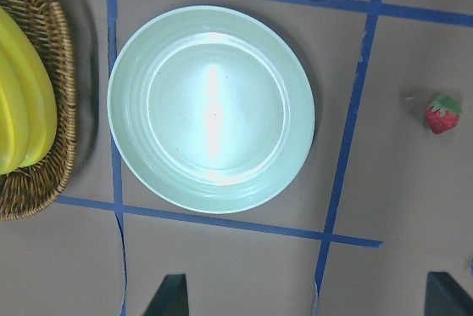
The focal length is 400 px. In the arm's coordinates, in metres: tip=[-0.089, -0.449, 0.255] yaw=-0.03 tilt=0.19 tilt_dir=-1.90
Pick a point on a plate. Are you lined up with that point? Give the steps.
Plate: at (211, 101)
Where the gripper would land: (307, 134)
Gap right in the image ≈ -0.093 m
Gap up in the image ≈ 0.029 m
Image right, in the arm's axes = (cos(yaw), sin(yaw)) = (cos(-0.03), sin(-0.03)) = (1.000, -0.030)
Image up, in the arm's axes = (-sin(yaw), cos(yaw)) = (0.030, 1.000)
Move = gap right · image right + gap up · image up = -0.093 · (1.000, -0.030) + 0.029 · (0.030, 1.000) = (-0.092, 0.032) m
New position = tip + move = (-0.089, -0.449) + (-0.092, 0.032) = (-0.181, -0.417) m
Distance to move = √((-0.092)² + 0.032²) = 0.097 m
Lined up (within 0.02 m)? 0.097 ≥ 0.02, so no
